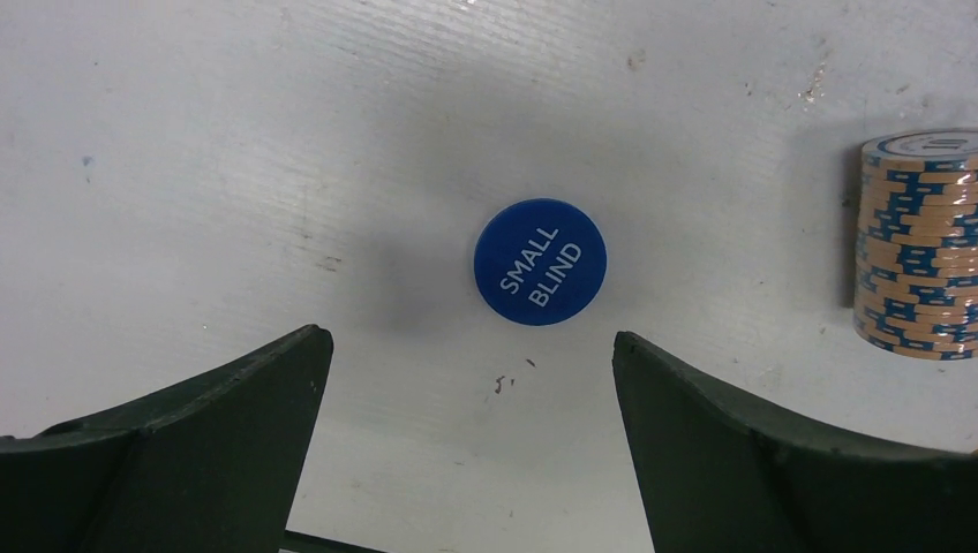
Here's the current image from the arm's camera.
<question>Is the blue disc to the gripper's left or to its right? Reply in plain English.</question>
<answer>To reach the blue disc, the hand has to go right.</answer>
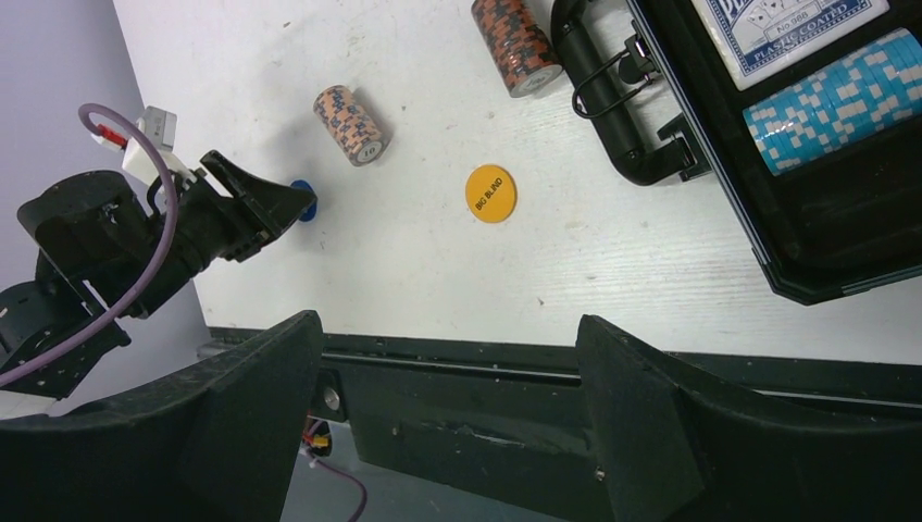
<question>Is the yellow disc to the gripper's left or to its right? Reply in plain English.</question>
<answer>To reach the yellow disc, the hand has to go right.</answer>
